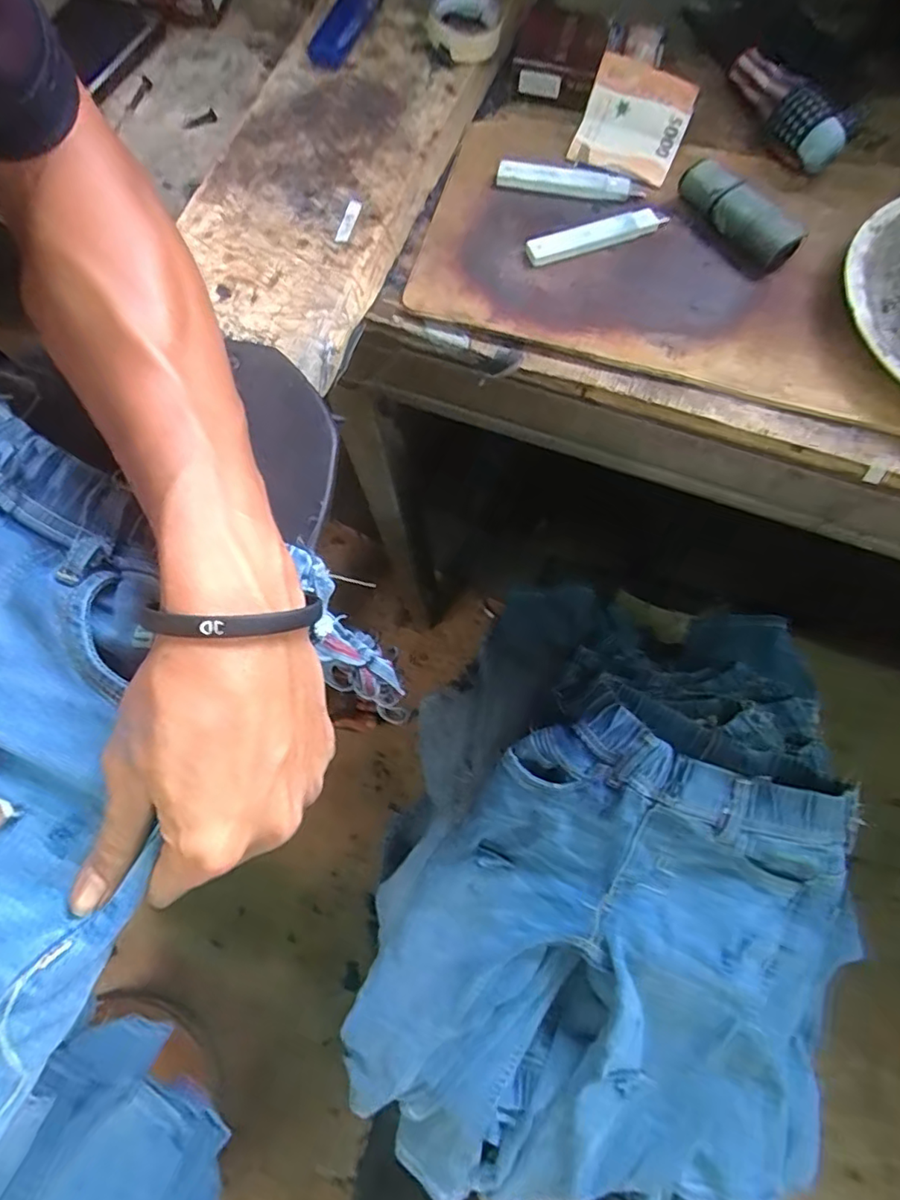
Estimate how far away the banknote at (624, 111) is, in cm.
37.1
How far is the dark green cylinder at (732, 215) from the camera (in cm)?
34.7
